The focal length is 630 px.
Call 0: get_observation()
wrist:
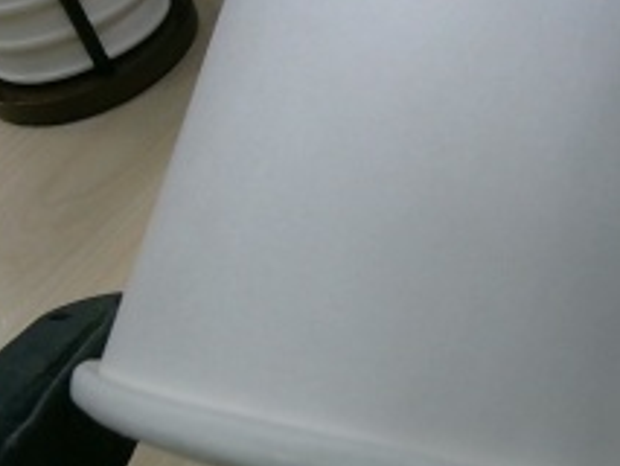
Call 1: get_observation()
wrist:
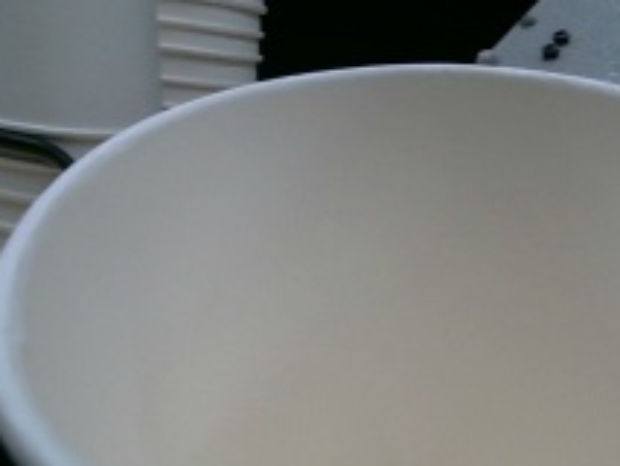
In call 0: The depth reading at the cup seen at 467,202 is 0.06m.
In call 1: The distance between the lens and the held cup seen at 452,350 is 0.14m.
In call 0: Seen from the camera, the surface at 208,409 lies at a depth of 0.06m.
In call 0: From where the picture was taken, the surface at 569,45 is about 0.06m away.
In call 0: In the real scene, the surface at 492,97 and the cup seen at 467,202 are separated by 0.01m, point to point.
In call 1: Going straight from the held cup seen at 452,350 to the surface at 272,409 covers 0.04m.
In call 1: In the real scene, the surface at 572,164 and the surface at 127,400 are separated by 0.08m, point to point.
